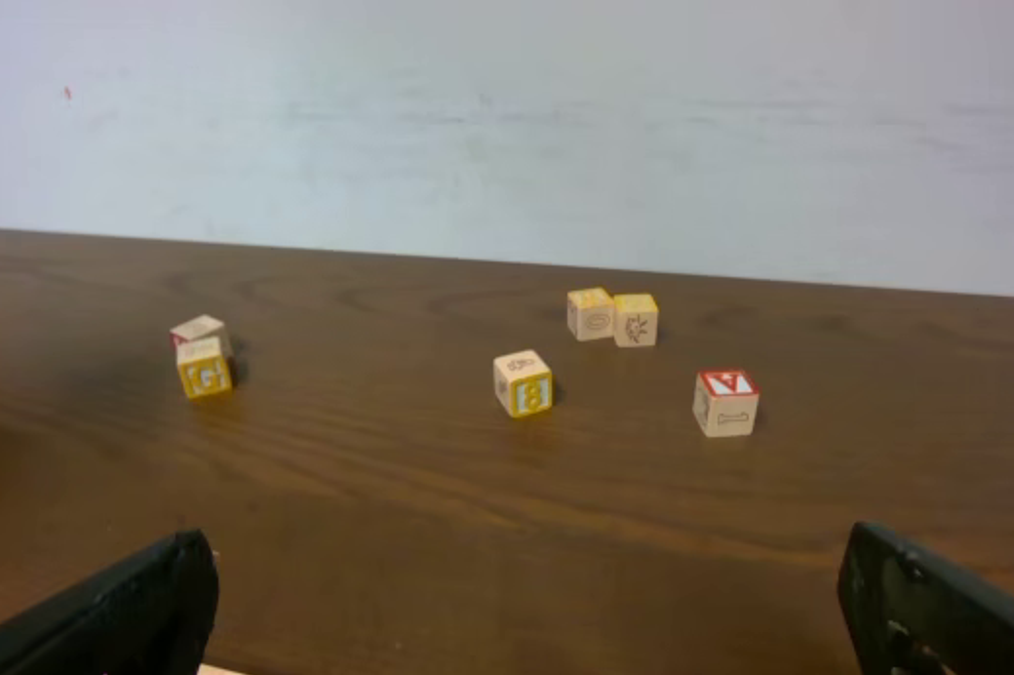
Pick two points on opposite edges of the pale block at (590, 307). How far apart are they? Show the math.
Real size ~ 3.9 cm
Endpoints: (587, 289), (595, 339)
Apparent size = sqrt((595 - 587)**2 + (339 - 289)**2) = 51 px
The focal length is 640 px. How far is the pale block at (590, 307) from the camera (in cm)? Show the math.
Depth = focal length * real size / apparent size = 640 * 3.9 / 51 = 48.9 cm
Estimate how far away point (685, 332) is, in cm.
49.8
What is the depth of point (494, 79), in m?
0.556
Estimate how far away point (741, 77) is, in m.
0.504
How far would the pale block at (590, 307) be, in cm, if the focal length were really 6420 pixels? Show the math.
Depth = focal length * real size / apparent size = 6420 * 3.9 / 51 = 490.9 cm
